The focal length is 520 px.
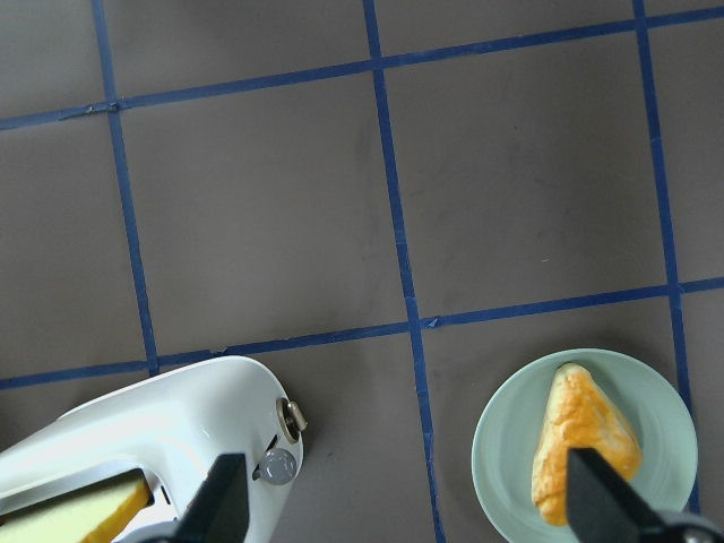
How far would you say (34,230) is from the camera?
1.580 feet

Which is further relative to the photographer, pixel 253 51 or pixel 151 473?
pixel 253 51

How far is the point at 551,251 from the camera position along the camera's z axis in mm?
477

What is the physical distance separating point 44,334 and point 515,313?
43.9 centimetres

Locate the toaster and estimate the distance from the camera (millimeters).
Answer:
[146,430], 328 millimeters

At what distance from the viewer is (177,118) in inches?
18.68

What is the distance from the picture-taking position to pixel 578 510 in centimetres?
13.7

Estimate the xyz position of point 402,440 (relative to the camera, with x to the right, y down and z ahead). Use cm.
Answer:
(3.1, 16.2, 49.0)

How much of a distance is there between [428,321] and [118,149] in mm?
325

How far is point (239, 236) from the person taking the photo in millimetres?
481

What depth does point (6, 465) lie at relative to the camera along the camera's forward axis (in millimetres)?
337

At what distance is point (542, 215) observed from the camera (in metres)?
0.475

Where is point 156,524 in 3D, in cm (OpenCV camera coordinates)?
(-13.4, 16.2, 32.9)

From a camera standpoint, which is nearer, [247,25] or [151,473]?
[151,473]

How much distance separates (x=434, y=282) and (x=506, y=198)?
0.100m

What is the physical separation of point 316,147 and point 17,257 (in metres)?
0.296

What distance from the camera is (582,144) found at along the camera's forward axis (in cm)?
47.1
